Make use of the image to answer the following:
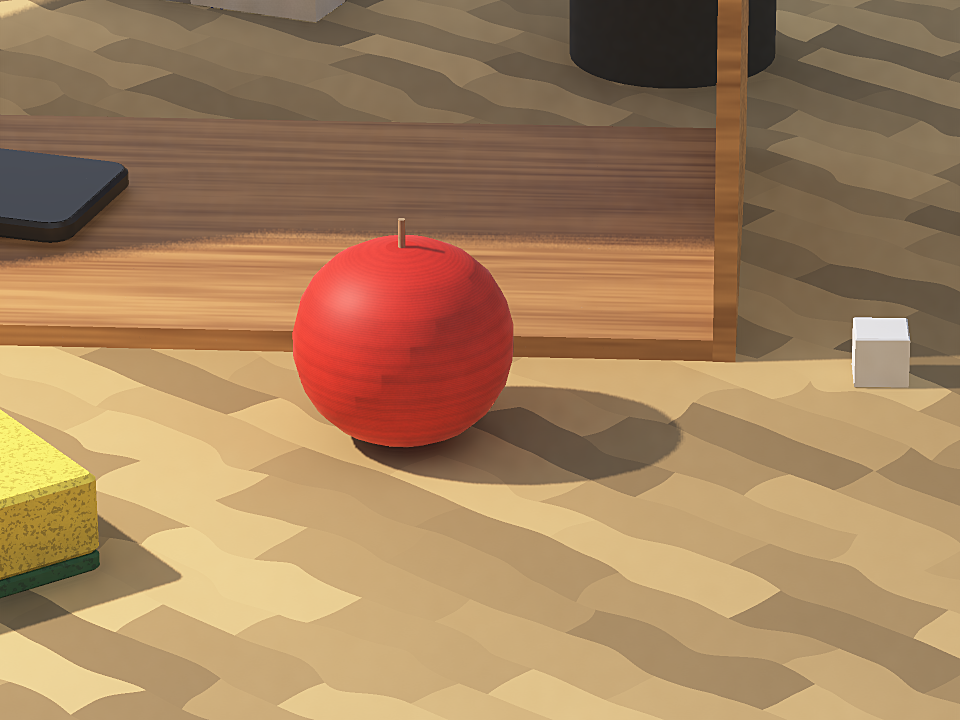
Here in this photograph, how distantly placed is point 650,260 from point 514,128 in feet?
0.483

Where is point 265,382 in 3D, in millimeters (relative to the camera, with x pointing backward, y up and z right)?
(-1561, -8, -77)

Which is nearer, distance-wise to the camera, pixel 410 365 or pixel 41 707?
pixel 41 707

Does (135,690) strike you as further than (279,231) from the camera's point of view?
No

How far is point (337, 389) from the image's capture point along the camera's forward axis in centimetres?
148.0

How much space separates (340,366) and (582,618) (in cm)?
14.0

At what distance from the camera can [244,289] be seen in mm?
1617

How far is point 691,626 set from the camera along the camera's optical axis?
138.7cm

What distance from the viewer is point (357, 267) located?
1.484 metres

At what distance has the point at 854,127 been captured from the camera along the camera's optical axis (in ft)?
5.862

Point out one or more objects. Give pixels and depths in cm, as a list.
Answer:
- cube (880,353): 154.6 cm

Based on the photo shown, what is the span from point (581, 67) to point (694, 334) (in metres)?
0.300

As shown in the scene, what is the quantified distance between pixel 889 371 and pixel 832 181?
19.9 centimetres

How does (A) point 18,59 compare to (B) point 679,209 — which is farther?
(A) point 18,59

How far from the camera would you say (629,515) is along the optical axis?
1.460 metres

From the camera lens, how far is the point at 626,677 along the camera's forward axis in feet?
4.451

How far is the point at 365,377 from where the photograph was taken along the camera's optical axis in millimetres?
1473

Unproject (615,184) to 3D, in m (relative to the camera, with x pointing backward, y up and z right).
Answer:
(-1.710, 0.069, 0.053)
